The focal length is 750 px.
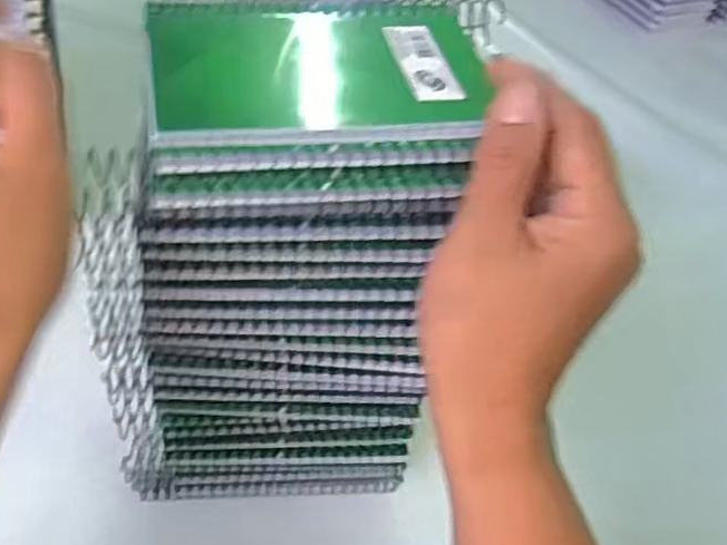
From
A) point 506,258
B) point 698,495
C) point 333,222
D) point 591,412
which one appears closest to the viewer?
point 506,258

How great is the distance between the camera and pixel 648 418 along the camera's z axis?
0.873 metres

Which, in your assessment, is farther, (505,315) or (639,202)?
(639,202)

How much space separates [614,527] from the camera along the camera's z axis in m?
0.872

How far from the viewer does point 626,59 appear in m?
0.977

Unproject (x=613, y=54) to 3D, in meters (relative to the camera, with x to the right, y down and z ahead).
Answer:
(0.313, -0.279, 0.987)

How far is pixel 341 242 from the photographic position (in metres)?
0.287

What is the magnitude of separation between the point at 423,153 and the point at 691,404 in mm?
677

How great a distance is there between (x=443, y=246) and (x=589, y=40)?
2.781ft

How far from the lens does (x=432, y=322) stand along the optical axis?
0.263 m

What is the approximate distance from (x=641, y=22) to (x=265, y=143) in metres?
0.827

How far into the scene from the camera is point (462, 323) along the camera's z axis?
25.8cm

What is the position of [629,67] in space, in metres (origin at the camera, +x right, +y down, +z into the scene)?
(0.328, -0.259, 0.978)

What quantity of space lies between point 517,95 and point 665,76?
784 millimetres

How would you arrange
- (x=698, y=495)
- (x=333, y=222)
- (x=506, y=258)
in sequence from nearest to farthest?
1. (x=506, y=258)
2. (x=333, y=222)
3. (x=698, y=495)

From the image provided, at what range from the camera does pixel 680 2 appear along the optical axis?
90.7 cm

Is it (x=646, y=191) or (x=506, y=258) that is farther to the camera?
(x=646, y=191)

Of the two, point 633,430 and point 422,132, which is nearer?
point 422,132

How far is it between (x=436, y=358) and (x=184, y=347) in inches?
5.08

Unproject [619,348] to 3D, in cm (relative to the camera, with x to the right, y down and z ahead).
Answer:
(27.9, 8.1, 89.4)

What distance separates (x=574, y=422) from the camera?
36.03 inches

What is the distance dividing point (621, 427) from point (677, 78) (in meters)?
0.417

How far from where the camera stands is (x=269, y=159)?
24.6cm
